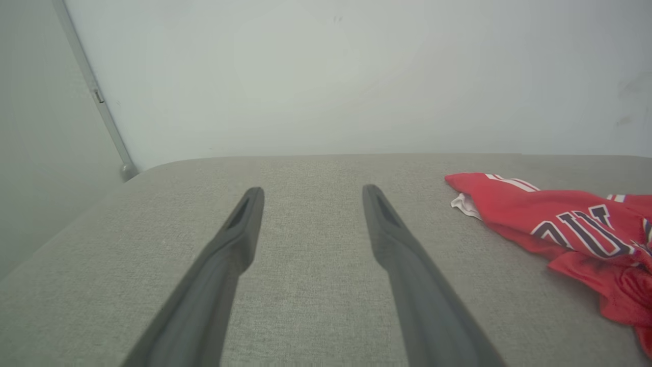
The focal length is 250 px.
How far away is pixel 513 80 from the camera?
0.588 metres

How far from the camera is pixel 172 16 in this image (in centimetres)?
56.5

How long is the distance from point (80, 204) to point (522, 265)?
89.1cm

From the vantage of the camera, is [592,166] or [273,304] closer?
[273,304]

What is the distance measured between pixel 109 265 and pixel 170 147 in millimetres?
553

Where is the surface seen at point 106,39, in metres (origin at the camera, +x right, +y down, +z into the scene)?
(-0.542, -0.339, 0.593)

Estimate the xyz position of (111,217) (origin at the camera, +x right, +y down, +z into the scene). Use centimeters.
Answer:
(-29.8, 5.9, 34.0)

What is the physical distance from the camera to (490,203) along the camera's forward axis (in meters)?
0.280

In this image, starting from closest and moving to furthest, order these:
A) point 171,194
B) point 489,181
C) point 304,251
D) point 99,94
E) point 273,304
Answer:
point 273,304
point 304,251
point 489,181
point 171,194
point 99,94

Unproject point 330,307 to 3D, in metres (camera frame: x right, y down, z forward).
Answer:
(0.006, 0.112, 0.210)

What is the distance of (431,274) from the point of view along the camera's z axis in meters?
0.063

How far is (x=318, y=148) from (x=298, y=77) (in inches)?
7.59

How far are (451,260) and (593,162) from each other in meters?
0.426

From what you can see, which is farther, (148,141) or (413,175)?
(148,141)

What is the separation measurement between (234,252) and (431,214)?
0.911ft

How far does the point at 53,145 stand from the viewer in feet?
1.770

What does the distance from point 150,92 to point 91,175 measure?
0.269 metres

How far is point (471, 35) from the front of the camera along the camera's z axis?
550mm

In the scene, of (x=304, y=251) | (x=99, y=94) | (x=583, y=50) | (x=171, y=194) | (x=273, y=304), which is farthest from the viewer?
(x=99, y=94)

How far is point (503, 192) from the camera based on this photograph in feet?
0.934

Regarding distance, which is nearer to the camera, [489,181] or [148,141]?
[489,181]

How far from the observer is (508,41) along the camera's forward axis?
0.550 m

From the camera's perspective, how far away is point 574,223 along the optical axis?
0.218 meters
